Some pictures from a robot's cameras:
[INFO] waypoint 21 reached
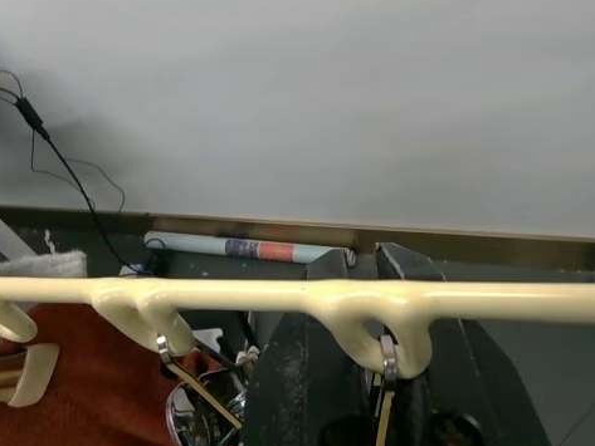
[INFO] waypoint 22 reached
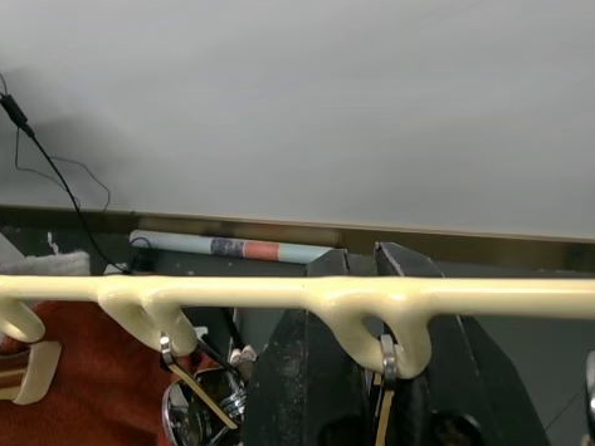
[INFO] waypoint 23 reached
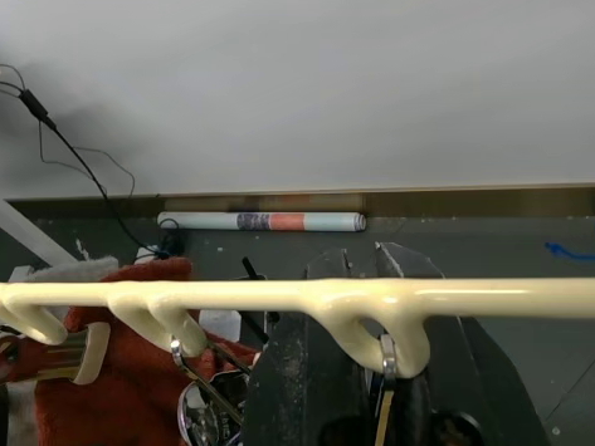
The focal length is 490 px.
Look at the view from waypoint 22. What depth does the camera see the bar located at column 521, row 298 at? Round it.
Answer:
Around 6 centimeters.
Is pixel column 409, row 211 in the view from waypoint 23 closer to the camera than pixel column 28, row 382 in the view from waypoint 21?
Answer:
No.
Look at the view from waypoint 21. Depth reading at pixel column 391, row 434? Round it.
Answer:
Around 7 centimeters.
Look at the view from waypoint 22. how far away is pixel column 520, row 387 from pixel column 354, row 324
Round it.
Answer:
Around 2 centimeters.
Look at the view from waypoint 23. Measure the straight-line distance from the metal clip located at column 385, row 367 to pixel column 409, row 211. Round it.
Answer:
Around 107 centimeters.
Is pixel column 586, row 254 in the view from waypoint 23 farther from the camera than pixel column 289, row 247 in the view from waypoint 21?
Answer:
No.
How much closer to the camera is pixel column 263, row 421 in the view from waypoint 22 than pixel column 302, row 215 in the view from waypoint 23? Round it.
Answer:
114 centimeters.
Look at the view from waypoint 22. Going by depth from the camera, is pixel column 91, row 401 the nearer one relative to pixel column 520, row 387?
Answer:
No.
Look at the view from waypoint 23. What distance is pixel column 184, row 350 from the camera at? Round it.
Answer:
Around 9 centimeters.
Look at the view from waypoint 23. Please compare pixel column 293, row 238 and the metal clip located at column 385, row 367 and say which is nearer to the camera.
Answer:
The metal clip located at column 385, row 367.
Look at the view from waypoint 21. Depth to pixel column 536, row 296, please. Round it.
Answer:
Around 6 centimeters.
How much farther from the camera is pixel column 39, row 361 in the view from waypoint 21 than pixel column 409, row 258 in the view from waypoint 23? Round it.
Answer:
5 centimeters.
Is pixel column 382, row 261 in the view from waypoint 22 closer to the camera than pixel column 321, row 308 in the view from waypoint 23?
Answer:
No.
